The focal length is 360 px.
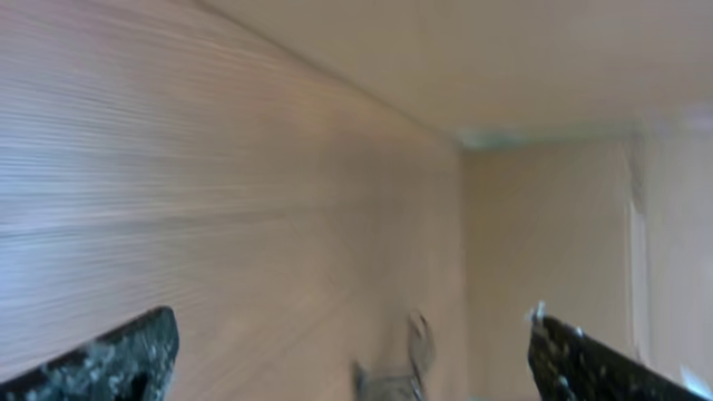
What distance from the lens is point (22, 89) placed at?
7.17 inches

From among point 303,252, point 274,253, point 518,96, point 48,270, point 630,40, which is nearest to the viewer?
point 48,270

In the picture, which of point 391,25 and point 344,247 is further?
point 344,247

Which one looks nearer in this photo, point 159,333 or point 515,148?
point 159,333

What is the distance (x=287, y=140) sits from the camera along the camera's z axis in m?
0.372

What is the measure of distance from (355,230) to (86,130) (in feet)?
1.108

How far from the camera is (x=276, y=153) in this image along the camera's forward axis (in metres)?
0.357

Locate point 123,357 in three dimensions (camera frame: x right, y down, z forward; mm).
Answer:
(-48, 32, 73)

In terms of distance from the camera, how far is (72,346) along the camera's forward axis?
0.645 feet

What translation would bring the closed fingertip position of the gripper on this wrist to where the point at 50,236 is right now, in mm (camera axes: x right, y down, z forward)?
(-162, -15, 95)

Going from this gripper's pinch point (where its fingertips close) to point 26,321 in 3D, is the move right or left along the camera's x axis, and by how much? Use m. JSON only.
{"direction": "left", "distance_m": 0.165}

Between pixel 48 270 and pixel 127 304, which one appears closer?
pixel 48 270

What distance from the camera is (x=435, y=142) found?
2.863 ft

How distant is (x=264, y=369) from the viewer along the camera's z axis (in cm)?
32.8

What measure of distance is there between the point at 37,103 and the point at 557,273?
1133 mm

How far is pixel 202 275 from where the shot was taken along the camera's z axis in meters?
0.273

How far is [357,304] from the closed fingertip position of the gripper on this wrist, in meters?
0.410

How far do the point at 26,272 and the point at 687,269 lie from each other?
121.5 cm

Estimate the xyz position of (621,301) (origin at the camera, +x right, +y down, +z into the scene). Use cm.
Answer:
(69.7, 26.5, 94.9)

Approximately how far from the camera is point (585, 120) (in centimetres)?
97.2

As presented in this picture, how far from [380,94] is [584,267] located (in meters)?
0.789

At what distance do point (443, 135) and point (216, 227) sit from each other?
0.773m

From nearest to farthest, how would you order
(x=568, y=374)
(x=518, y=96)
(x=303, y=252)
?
(x=568, y=374)
(x=303, y=252)
(x=518, y=96)

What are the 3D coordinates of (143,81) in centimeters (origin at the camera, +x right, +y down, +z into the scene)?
(-14.3, -7.9, 23.8)

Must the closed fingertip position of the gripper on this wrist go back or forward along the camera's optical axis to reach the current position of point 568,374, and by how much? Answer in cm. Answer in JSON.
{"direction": "back", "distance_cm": 1.7}

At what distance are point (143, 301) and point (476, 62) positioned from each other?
1.552 ft

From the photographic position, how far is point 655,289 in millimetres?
914
